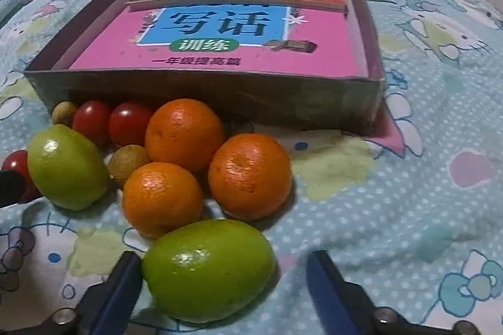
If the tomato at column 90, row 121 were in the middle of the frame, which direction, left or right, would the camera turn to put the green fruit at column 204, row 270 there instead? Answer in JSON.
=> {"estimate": "right"}
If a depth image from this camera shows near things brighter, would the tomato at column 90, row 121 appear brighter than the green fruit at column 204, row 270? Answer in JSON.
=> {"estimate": "no"}
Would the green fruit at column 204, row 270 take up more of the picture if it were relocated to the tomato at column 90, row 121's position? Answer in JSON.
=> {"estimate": "no"}
